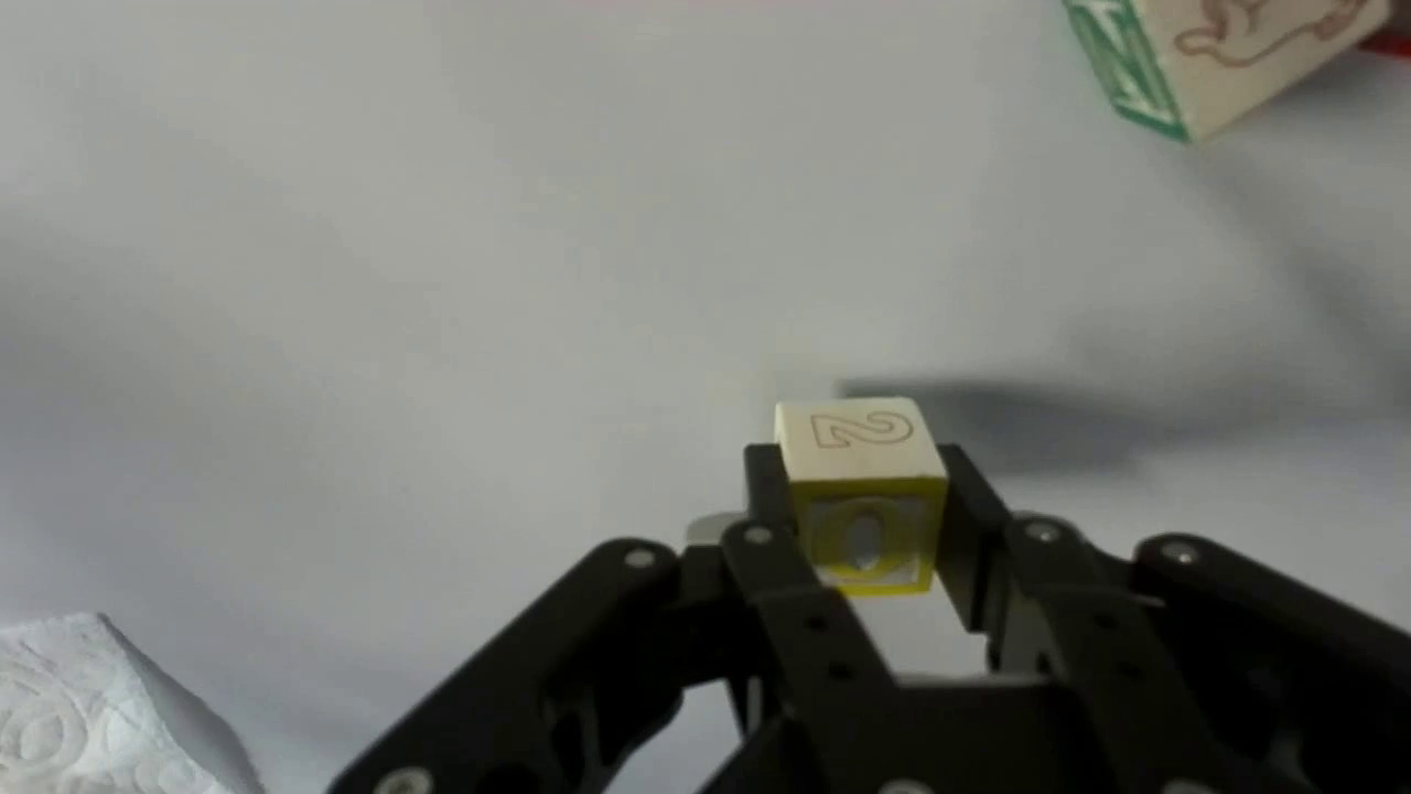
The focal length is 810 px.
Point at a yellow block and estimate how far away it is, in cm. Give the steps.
Position in the image: (864, 467)
Edge pixels: (857, 399), (870, 593)
Span in the image = sqrt((870 - 857)**2 + (593 - 399)**2) = 194 px
True span ~ 3.9 cm
Depth = focal length * true span / span in the image = 810 * 3.9 / 194 = 16.3 cm
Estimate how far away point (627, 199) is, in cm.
16.1
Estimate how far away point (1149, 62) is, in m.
0.12
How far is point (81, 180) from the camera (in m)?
0.16
